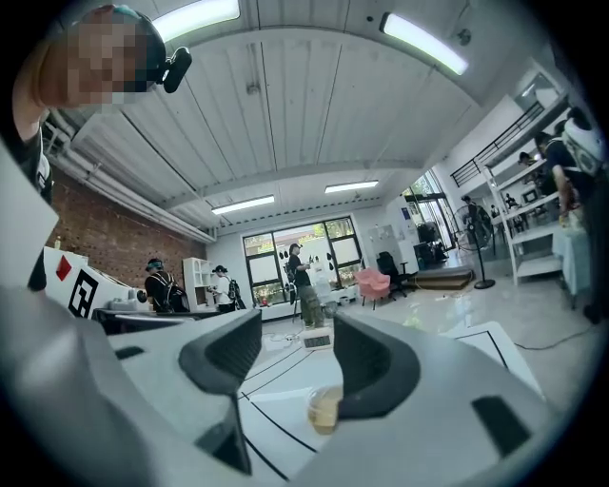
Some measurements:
**Question:** The spot at pixel x=331, y=373 further away than the spot at pixel x=375, y=260?
**Answer:** No

**Question:** I'm wondering how far the spot at pixel x=375, y=260 is from the spot at pixel x=331, y=373. Answer in metres.
**Answer:** 3.85

**Question:** Distance from the spot at pixel x=246, y=264 to the spot at pixel x=168, y=268? Answer in metres.
**Answer:** 2.17

**Question:** Between the spot at pixel x=312, y=135 and the spot at pixel x=246, y=264, which is further from where the shot was taken?
**Answer:** spot at pixel x=246, y=264

**Question:** Estimate depth: the spot at pixel x=294, y=159. Answer in metres.
**Answer:** 2.22

**Question:** Straight-line distance, the spot at pixel x=294, y=159 to the spot at pixel x=174, y=193? Answer in metres.
**Answer:** 2.30

**Question:** How far from the camera would you say the spot at pixel x=168, y=268 is? Answer in metres.
**Answer:** 2.30

**Question:** Give me the range from the camera to the spot at pixel x=174, y=193. Answer in metres.
**Answer:** 2.11

